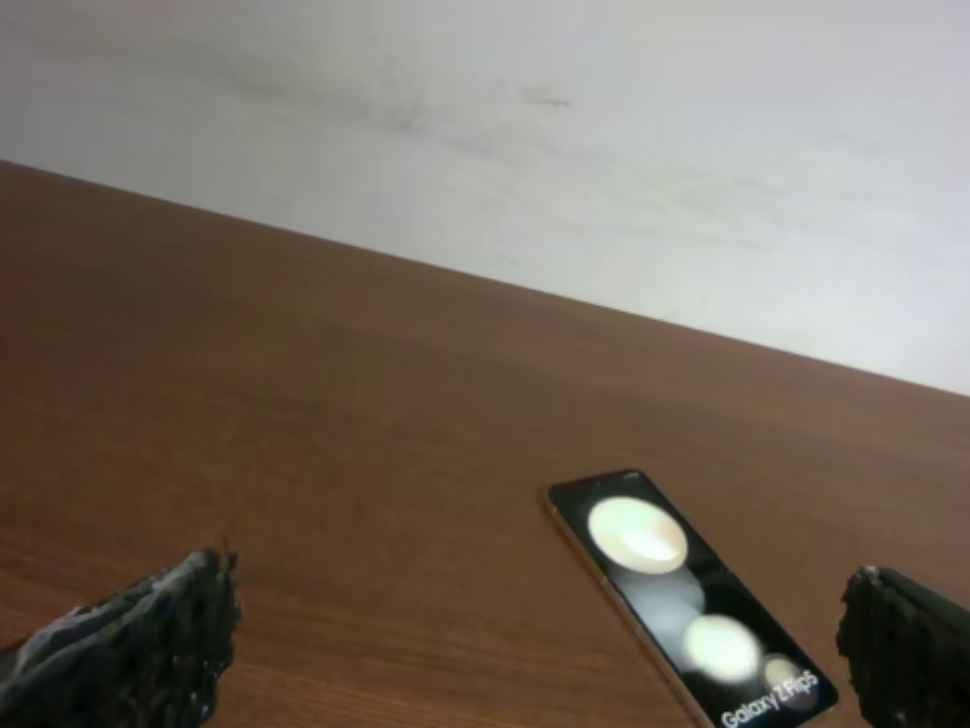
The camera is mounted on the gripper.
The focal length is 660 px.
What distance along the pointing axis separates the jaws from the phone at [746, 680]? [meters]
0.134 m

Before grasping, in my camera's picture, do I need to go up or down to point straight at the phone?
down

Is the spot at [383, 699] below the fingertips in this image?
yes

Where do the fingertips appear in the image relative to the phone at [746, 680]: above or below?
above

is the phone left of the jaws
no

